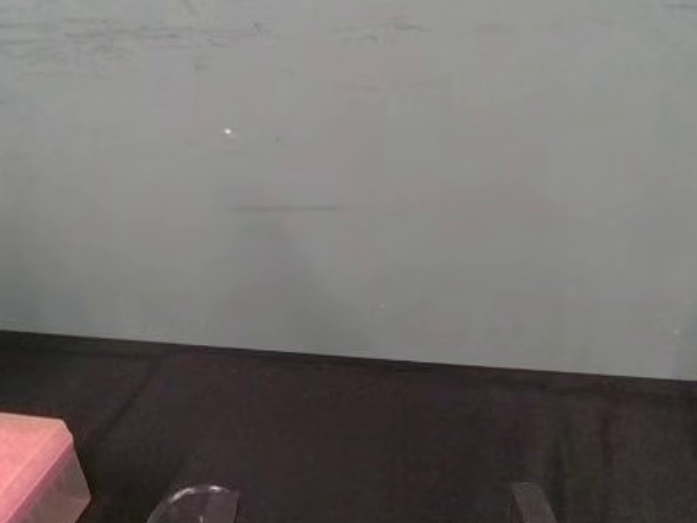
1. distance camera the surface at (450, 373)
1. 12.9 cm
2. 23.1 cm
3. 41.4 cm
3
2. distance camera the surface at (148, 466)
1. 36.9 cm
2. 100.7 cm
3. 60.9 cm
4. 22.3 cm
1
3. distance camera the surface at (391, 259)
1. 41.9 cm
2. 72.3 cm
2
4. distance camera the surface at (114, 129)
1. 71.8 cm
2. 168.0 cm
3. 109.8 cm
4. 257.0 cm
1
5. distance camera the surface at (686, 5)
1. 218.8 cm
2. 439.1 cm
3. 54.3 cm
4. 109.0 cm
3
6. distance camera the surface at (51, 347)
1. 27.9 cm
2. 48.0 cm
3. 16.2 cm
2
